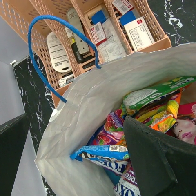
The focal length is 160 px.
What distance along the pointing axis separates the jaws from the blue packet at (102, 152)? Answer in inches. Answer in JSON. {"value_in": 1.5}
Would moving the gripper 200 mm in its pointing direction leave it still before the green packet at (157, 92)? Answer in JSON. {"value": false}
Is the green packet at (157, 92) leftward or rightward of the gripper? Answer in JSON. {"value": "right"}
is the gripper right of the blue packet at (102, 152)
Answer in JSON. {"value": false}
